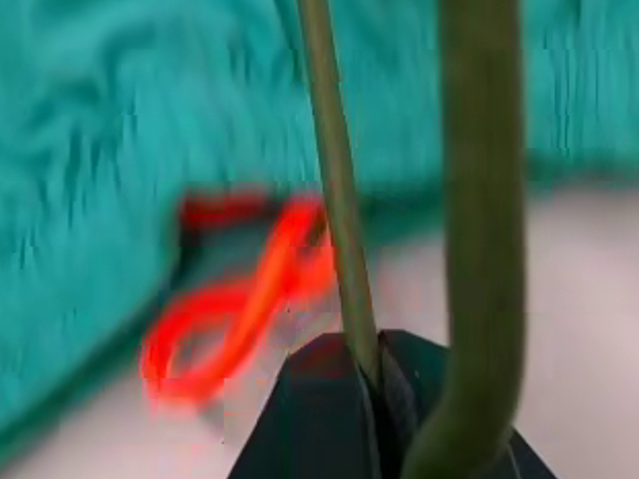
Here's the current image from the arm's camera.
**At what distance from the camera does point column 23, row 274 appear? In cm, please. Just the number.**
14.2

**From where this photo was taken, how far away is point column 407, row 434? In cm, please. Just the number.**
7.4

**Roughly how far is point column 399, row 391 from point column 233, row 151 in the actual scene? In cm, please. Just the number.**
7.2

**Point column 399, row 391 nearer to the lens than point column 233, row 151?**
yes

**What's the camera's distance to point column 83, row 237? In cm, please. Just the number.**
14.2

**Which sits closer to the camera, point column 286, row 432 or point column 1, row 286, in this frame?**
point column 286, row 432

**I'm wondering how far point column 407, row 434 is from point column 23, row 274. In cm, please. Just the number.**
9.2

